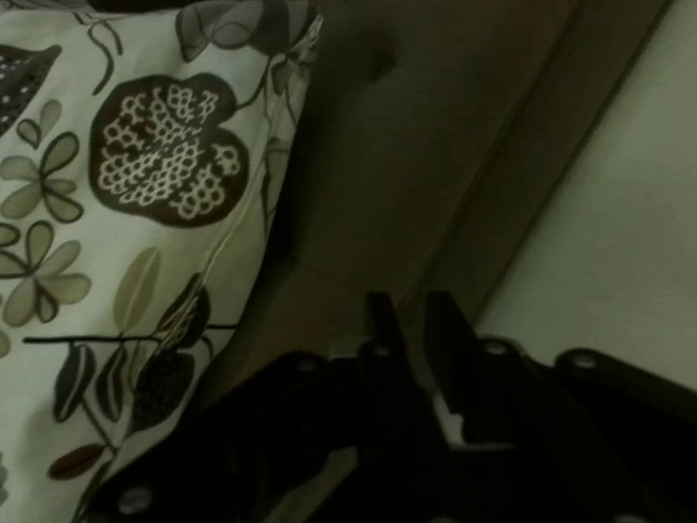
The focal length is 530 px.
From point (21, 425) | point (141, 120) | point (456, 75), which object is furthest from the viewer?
point (456, 75)

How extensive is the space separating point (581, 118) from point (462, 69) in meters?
0.111

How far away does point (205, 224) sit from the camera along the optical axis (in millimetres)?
295

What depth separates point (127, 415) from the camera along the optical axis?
289mm

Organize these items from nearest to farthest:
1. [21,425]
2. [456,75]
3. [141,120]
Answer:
[21,425] < [141,120] < [456,75]

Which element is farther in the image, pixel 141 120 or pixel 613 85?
pixel 613 85

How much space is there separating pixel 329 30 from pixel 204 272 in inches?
10.45

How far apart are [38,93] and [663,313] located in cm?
41.6

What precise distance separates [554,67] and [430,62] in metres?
0.093

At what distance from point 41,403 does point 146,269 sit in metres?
0.082

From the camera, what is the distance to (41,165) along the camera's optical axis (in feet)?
0.944

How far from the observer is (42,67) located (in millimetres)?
319

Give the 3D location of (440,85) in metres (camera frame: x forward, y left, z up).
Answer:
(0.383, -0.064, 0.125)

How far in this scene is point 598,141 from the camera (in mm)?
431

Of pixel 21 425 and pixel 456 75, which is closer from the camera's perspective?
pixel 21 425

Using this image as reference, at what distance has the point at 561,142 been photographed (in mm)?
422

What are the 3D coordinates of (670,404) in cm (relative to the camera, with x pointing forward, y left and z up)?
(10.9, -6.3, -2.8)

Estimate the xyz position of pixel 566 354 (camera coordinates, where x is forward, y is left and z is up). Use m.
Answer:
(0.127, -0.050, -0.022)

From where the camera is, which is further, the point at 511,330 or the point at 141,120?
the point at 511,330

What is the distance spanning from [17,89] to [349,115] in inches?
8.77

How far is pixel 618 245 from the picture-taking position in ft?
1.297

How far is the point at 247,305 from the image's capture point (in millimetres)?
376

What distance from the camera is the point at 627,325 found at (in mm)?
373
